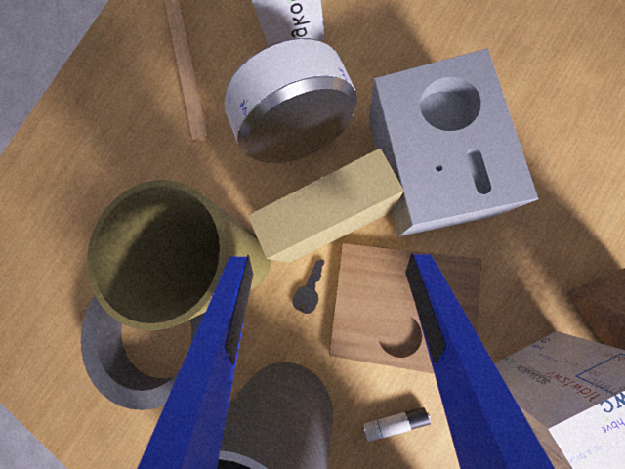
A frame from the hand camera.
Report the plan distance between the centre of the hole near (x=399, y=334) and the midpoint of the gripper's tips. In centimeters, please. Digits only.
6.3
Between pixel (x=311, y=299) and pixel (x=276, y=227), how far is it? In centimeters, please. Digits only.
7.6
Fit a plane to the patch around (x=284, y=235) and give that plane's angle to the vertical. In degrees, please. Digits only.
90
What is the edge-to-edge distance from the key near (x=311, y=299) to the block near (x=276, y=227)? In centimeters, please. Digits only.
0.8
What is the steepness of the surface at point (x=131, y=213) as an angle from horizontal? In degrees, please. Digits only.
84
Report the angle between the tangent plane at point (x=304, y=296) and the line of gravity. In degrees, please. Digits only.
90
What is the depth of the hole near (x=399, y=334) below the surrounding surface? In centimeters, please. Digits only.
0.6
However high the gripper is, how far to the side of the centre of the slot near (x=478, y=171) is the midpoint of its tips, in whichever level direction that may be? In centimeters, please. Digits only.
10.0
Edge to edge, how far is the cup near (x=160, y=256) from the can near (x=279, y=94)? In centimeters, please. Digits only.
4.6
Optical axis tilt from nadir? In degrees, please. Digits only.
11
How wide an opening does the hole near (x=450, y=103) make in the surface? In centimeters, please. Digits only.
3.5
